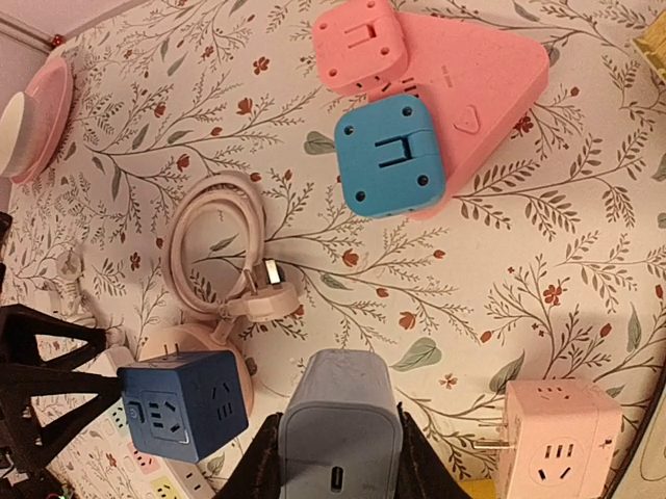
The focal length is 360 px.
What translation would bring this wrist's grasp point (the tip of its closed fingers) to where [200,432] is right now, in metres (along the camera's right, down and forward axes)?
(-0.078, 0.054, 0.081)

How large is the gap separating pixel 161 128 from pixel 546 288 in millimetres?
348

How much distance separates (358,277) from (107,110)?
0.349 m

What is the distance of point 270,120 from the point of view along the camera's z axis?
263mm

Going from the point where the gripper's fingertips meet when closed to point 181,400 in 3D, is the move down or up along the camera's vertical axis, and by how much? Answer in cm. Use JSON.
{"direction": "down", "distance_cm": 3.2}

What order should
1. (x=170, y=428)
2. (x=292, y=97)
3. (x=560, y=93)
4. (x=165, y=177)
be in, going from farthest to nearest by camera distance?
(x=165, y=177), (x=292, y=97), (x=560, y=93), (x=170, y=428)

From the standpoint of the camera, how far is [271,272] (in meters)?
0.239

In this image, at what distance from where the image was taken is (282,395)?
0.808 ft

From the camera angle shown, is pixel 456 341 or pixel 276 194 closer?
pixel 456 341

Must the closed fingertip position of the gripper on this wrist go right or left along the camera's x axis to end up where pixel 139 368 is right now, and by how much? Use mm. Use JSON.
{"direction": "left", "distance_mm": 118}

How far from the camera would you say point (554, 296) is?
0.194 metres

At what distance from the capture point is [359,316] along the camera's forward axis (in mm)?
233

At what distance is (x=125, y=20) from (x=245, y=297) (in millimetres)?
421

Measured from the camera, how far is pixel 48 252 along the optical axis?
362mm

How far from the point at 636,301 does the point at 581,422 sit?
0.331ft

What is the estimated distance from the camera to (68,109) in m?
0.352

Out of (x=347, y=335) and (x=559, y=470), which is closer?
(x=559, y=470)

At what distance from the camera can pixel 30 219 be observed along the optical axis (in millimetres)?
386

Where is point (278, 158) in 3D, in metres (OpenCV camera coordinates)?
(-0.042, -0.067, 0.258)

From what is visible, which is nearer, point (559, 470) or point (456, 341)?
point (559, 470)

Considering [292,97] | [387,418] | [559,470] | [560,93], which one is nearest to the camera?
[387,418]

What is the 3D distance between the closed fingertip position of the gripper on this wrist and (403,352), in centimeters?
13.7

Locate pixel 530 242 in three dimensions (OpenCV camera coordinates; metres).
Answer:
(0.123, -0.003, 0.201)

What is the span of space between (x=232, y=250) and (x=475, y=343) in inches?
7.36

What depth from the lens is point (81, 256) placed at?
1.092ft

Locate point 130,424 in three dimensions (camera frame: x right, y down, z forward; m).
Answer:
(-0.131, 0.114, 0.183)

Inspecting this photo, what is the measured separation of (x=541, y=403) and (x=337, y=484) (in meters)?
0.136
